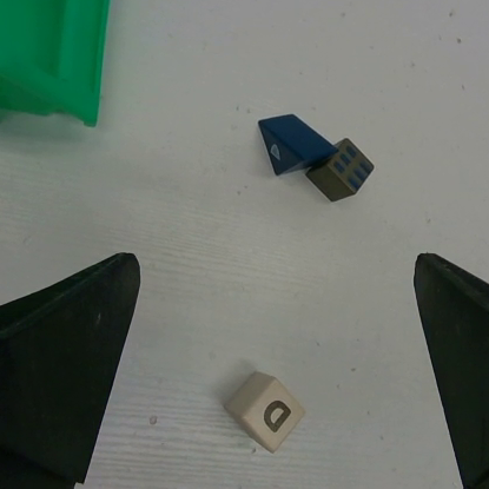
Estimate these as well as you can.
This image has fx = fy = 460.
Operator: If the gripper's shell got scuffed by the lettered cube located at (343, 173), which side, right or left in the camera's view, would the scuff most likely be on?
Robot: Right
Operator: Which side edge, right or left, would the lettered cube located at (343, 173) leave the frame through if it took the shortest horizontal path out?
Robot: Right
